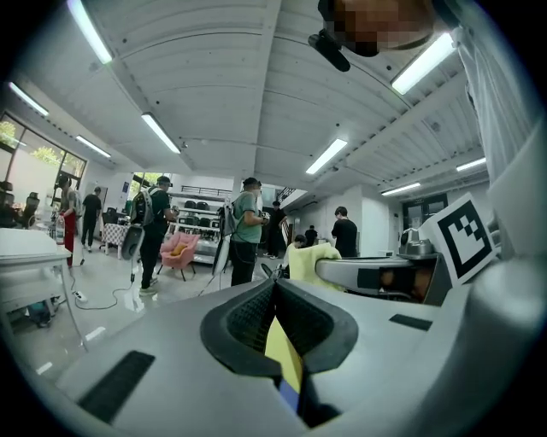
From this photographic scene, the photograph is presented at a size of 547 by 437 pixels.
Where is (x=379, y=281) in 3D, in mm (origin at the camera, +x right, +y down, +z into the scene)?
(100, 61, 94)

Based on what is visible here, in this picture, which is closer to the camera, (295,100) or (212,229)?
(295,100)

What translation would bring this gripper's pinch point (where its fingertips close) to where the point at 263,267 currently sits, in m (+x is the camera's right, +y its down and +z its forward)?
(-0.241, 1.190, 2.938)

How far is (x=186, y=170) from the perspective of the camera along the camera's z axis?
3.668 meters

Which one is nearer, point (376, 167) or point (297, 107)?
point (297, 107)

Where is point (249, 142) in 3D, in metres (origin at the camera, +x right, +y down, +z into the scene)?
(-0.498, -1.561, 2.448)

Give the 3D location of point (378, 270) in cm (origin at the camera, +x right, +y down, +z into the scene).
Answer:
(10.0, 5.1, 9.8)

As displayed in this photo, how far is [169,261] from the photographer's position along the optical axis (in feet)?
6.542

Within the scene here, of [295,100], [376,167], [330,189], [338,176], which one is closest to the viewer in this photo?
[295,100]

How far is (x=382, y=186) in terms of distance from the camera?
3.623 metres

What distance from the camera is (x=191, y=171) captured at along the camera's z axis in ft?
12.138

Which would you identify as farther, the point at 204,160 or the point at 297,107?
the point at 204,160

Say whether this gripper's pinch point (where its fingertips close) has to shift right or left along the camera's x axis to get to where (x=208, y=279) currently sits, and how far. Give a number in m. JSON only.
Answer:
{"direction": "left", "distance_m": 1.336}

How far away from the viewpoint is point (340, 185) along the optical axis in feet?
13.635

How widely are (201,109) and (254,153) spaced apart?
54.03 inches

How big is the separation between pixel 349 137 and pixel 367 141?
37.2cm

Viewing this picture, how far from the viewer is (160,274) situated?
1956 millimetres

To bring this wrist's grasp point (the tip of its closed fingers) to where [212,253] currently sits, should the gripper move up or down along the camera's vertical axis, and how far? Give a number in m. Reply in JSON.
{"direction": "down", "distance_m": 0.997}

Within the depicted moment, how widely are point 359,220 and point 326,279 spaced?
177.82 inches

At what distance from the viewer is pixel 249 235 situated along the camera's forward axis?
1.321 meters

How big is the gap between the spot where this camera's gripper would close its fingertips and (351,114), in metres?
2.515

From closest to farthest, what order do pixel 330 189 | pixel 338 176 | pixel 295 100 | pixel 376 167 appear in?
pixel 295 100 → pixel 376 167 → pixel 338 176 → pixel 330 189

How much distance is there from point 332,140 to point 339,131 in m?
0.295

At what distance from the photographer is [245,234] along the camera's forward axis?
1.316 m

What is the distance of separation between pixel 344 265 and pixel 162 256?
2955 mm

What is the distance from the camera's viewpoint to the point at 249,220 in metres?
1.279

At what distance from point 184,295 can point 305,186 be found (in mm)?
4397
